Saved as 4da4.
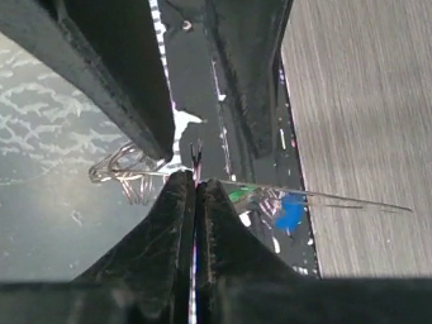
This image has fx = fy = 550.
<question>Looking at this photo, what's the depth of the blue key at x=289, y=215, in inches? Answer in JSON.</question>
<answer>{"result_in": 18.3}</answer>
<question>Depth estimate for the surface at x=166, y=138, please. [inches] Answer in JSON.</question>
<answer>{"result_in": 6.1}</answer>
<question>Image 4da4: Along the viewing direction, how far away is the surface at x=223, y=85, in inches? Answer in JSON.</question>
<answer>{"result_in": 18.6}</answer>
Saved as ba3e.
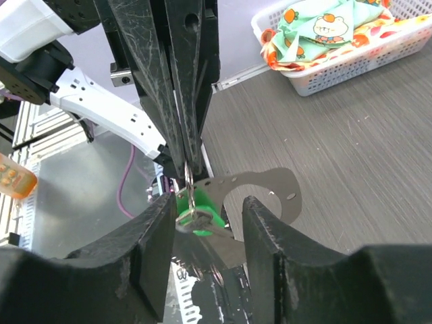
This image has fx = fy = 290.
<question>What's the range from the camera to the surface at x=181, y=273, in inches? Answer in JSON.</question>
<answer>{"result_in": 21.1}</answer>
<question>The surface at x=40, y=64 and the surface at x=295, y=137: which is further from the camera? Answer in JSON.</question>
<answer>{"result": "surface at x=295, y=137"}</answer>
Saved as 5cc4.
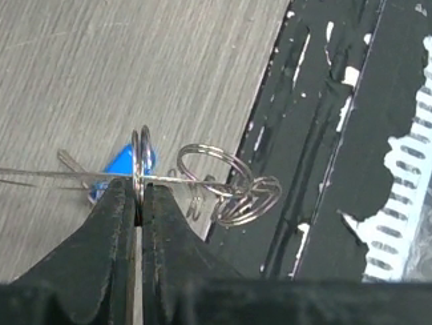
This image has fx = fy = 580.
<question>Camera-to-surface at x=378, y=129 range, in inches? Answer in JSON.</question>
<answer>{"result_in": 15.6}</answer>
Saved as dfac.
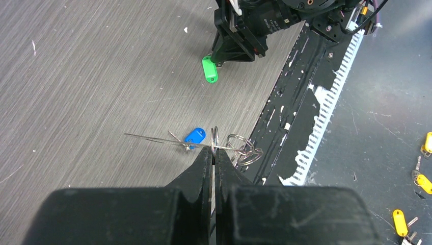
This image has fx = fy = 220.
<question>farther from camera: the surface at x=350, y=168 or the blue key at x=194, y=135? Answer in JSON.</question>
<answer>{"result": "surface at x=350, y=168"}</answer>
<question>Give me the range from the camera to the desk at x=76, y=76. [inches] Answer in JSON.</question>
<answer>{"result_in": 13.7}</answer>
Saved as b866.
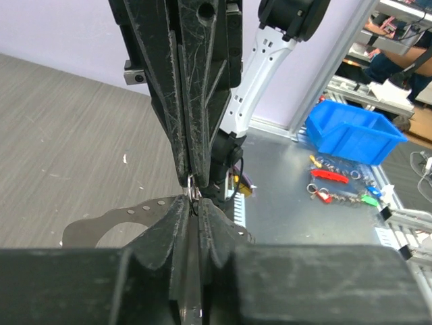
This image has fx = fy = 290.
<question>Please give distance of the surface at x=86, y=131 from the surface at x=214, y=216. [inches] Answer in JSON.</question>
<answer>{"result_in": 25.2}</answer>
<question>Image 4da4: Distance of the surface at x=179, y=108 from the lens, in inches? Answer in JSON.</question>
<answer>{"result_in": 19.2}</answer>
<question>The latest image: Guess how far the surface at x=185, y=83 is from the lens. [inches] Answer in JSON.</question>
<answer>{"result_in": 5.4}</answer>
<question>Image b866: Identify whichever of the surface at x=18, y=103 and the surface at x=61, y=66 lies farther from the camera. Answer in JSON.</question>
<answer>{"result": "surface at x=61, y=66"}</answer>
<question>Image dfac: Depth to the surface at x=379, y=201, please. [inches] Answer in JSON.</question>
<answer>{"result_in": 16.7}</answer>
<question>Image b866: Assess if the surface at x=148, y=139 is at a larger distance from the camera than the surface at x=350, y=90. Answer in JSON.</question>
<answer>{"result": false}</answer>
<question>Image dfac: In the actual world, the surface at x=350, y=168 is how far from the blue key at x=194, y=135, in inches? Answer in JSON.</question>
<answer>{"result_in": 12.1}</answer>
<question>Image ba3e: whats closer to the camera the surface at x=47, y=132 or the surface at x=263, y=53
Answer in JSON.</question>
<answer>{"result": "surface at x=263, y=53"}</answer>
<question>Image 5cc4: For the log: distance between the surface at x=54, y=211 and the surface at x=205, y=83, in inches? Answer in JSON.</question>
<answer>{"result_in": 5.0}</answer>
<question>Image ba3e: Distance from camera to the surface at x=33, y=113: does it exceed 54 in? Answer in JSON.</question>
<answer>{"result": false}</answer>
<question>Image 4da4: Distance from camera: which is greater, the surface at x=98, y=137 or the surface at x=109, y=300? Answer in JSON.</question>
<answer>{"result": "surface at x=98, y=137"}</answer>
